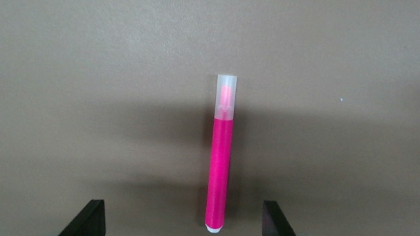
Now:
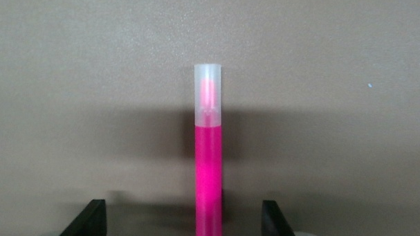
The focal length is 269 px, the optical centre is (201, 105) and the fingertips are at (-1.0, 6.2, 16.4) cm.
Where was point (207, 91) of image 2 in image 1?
[226, 95]
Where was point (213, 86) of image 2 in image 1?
[230, 91]
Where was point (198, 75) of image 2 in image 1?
[220, 83]
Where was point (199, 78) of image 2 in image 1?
[221, 85]
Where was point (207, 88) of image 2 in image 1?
[226, 93]
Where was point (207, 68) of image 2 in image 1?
[227, 78]
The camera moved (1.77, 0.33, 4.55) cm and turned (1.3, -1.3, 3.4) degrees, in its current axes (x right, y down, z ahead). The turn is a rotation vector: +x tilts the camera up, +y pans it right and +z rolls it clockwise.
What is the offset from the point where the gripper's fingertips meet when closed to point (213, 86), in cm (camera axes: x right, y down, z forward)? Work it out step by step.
Same point in image 1: (230, 91)
Lens distortion: small
With the camera's turn undone = (230, 91) rotated by (-1.3, 1.3, -3.4) degrees = (235, 95)
Parallax in x = 235 - 213 = 22 px
Pixels from centre = 235 - 201 = 34 px
Depth = (focal length * move right - pixels from centre * move ahead) / parallax = (269 * 1.77 - 34 * 4.55) / 22 = (476.13 - 154.7) / 22 = 321.43 / 22 = 14.6 cm
Right of the camera = (x - centre x) * depth / focal length = (213 - 201) * 14.6 / 269 = 0.7 cm
Down from the camera = (y - centre y) * depth / focal length = (86 - 105) * 14.6 / 269 = -1.0 cm
From the fingertips = (right, down, depth) - fingertips = (0.7, -1.0, 14.6) - (-1.0, 6.2, 16.4) = (1.7, -7.2, -1.8) cm
Would closing now pinch that exact spot? no
